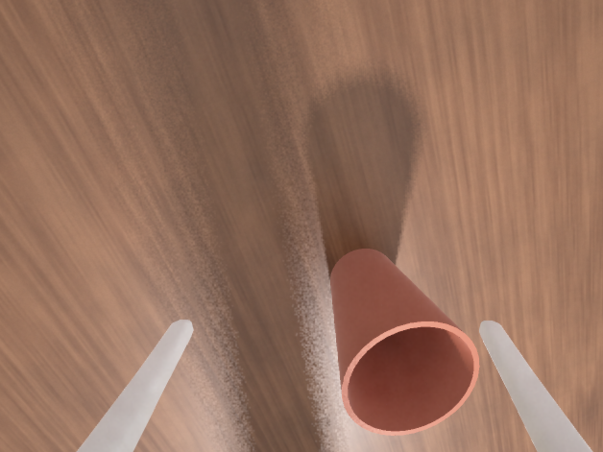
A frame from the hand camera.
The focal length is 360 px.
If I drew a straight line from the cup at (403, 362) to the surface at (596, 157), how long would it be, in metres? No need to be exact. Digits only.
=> 0.22
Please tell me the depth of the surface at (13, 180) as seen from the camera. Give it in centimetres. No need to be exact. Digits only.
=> 23
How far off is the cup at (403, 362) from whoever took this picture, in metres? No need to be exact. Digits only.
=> 0.22
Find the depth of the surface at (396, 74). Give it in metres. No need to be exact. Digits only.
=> 0.22
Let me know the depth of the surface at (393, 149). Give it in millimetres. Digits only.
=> 241
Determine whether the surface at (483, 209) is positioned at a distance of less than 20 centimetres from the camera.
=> Nope
